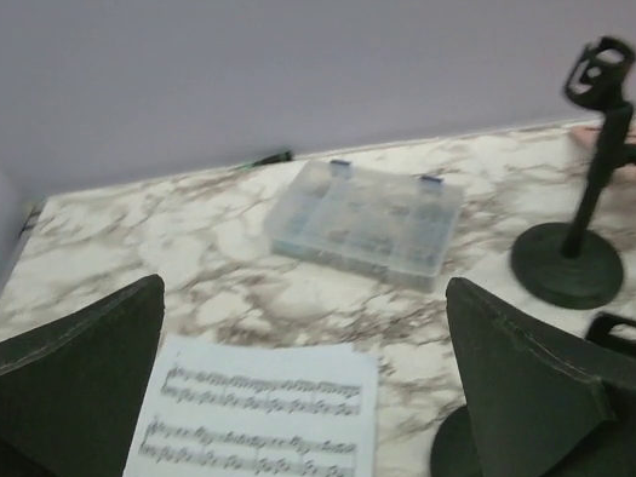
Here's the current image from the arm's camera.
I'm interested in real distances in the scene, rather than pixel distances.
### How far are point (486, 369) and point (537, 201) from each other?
Approximately 20in.

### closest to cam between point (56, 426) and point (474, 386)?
Point (56, 426).

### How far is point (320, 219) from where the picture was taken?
Approximately 21in.

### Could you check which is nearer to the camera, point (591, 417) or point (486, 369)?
Point (591, 417).

